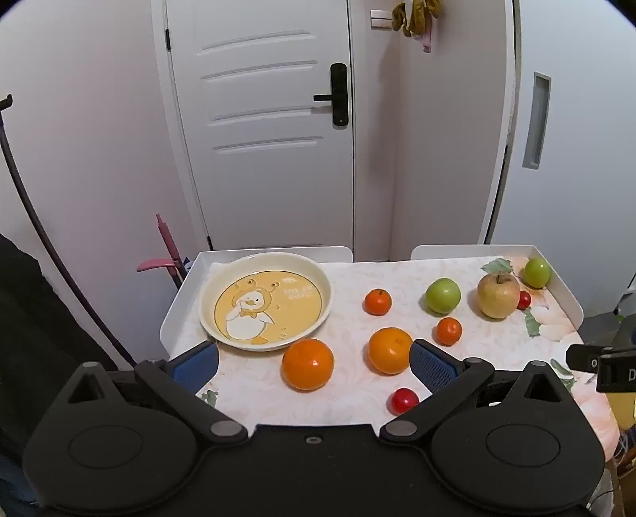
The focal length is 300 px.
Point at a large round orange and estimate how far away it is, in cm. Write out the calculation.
Position in the image: (308, 361)
Edges: (282, 364), (333, 364)
Size in pixels = 333 − 282 = 51 px
True size ≈ 5.8 cm
Depth = focal length × true size / size in pixels = 300 × 5.8 / 51 = 34.1 cm
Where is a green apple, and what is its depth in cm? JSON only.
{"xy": [442, 293], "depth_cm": 39.1}
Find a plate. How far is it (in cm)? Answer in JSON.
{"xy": [261, 302], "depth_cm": 44.8}
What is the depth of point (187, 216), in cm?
138.5
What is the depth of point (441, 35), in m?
0.52
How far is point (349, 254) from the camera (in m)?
0.51
